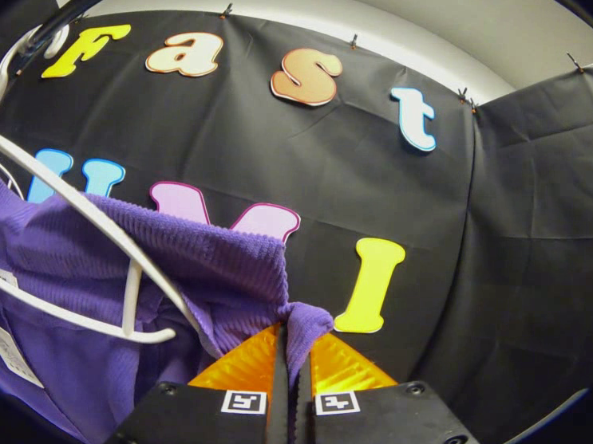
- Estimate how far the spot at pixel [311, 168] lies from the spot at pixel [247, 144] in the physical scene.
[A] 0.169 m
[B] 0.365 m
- [A]
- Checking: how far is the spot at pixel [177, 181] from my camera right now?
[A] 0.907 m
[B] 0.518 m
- [B]
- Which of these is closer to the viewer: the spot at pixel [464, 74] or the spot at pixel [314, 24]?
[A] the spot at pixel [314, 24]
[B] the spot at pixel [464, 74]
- [A]
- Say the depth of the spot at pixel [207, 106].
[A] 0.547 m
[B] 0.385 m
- [A]
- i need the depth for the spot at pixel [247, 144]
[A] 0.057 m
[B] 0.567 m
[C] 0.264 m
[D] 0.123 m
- [B]
